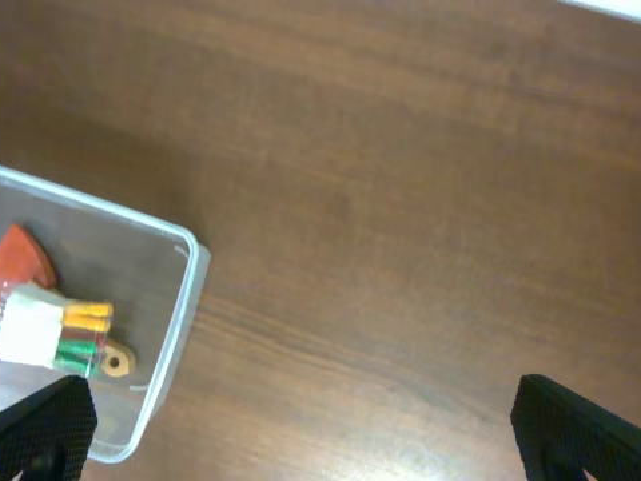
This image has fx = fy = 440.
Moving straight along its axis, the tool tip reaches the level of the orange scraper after 29.9 cm.
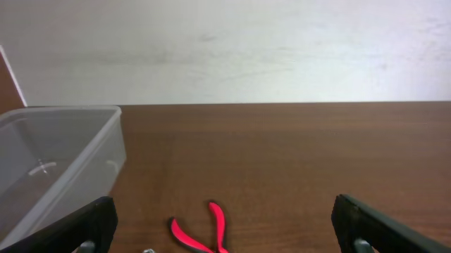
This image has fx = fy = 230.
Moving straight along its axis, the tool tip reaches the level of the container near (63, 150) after 27.7 cm.
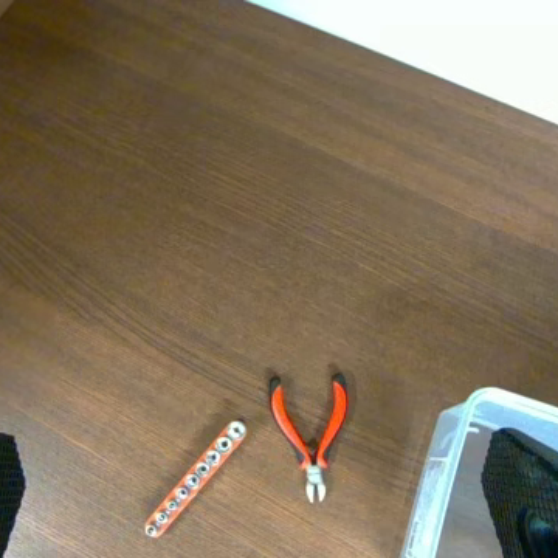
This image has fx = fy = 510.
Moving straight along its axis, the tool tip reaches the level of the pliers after 25.8 cm.
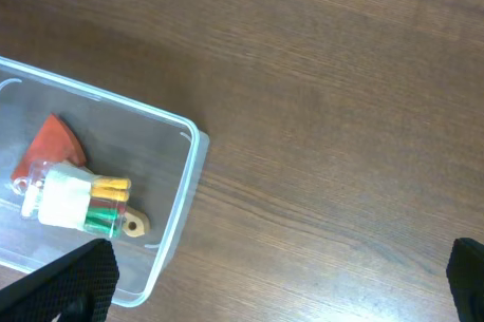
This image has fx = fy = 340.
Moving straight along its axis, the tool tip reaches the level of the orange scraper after 29.6 cm.
